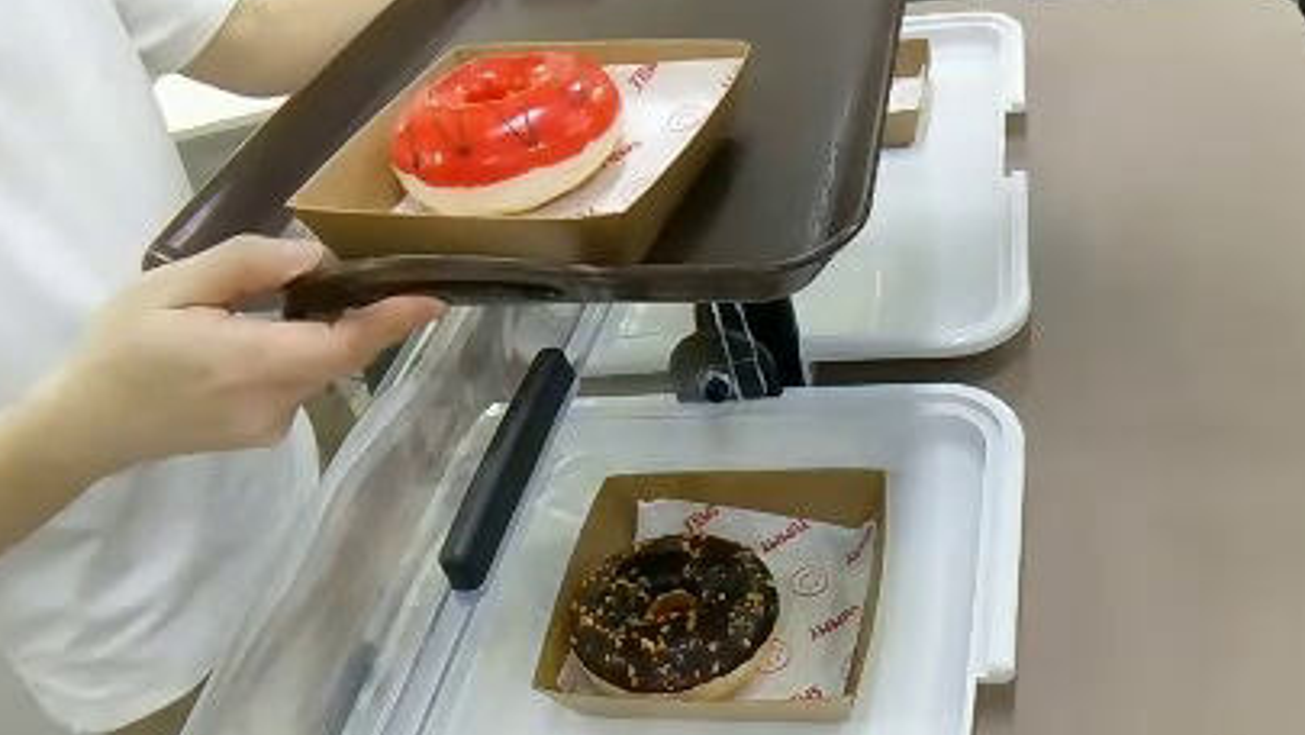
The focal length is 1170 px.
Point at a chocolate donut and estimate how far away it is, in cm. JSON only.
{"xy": [675, 620], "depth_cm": 50.6}
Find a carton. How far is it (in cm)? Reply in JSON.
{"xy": [845, 498], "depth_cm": 55.5}
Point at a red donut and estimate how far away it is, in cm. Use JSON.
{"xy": [504, 130], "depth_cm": 40.6}
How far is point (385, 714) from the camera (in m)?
0.309
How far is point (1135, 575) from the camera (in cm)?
51.7
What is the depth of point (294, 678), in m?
0.333
